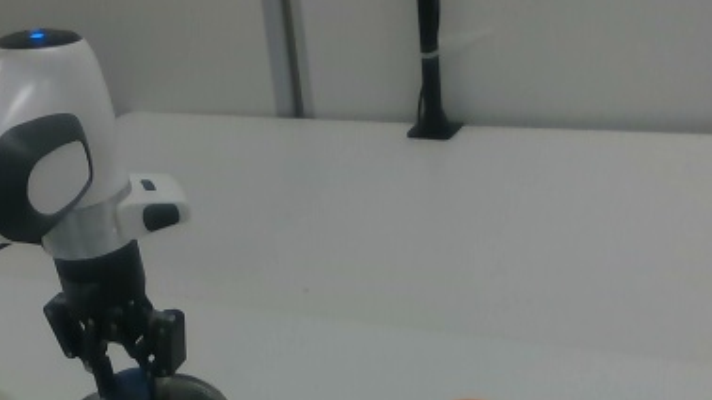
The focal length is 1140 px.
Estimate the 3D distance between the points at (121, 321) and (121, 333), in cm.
1.0
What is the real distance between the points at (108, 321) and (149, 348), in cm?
4.5
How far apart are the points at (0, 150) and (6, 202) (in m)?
0.038
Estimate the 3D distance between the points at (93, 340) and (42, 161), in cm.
24.4
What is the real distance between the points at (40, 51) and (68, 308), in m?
0.268
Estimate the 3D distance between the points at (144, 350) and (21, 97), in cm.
27.3
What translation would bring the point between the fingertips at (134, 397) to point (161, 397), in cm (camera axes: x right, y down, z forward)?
2.8, -0.1, -2.8
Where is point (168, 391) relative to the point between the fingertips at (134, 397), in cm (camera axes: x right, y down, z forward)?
3.4, -0.6, -2.3
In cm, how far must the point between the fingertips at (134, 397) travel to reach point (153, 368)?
6.3
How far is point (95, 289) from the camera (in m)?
0.984
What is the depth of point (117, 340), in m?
1.044
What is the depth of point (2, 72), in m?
0.863
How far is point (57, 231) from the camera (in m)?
0.947
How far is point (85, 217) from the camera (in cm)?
93.8
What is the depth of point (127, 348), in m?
1.035
